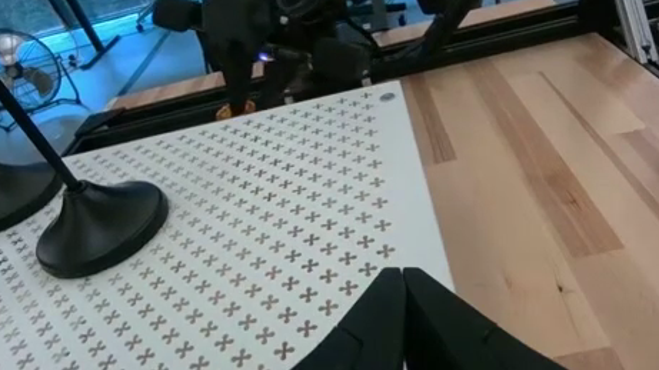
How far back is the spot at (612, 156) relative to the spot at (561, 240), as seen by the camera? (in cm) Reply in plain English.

6.1 cm more distance.

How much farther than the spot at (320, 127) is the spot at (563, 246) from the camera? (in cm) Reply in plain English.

Roughly 4.9 cm.

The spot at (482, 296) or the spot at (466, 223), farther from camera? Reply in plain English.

The spot at (466, 223) lies farther out.

